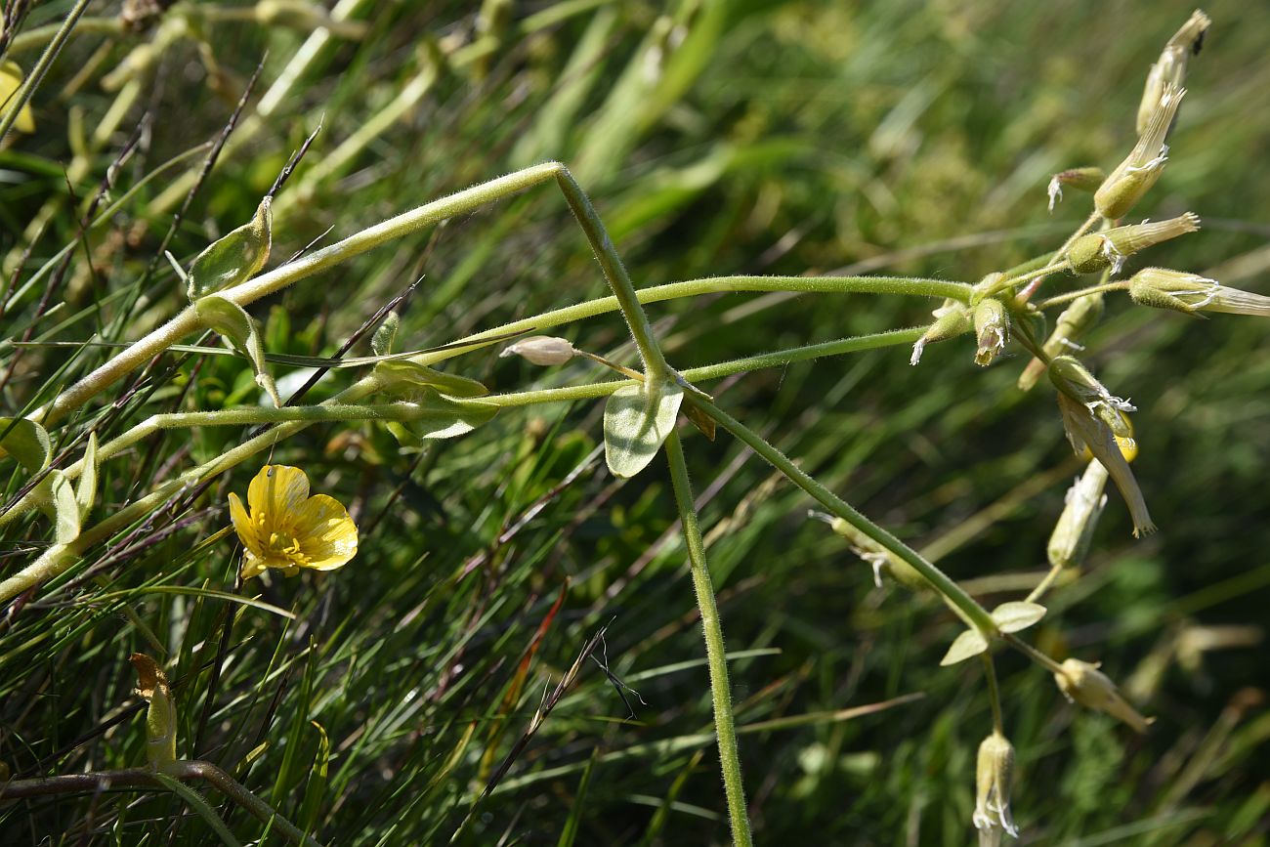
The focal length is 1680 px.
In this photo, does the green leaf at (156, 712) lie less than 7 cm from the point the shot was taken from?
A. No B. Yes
A.
